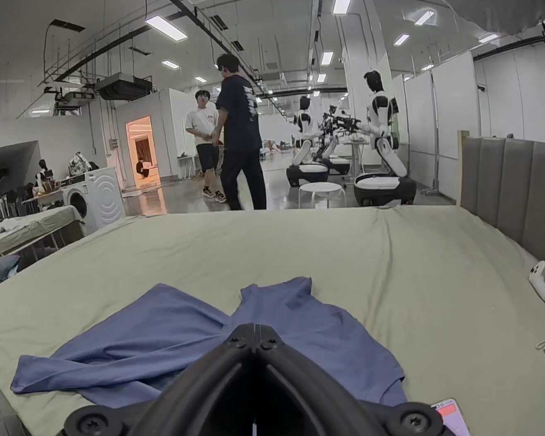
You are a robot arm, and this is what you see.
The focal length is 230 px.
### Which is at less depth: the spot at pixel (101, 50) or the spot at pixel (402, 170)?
the spot at pixel (402, 170)

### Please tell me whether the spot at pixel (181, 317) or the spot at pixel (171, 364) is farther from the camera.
the spot at pixel (181, 317)

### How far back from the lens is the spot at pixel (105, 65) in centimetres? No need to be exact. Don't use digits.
five hundred forty-three centimetres

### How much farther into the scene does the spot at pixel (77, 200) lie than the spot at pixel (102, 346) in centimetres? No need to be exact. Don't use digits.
one hundred ninety-one centimetres

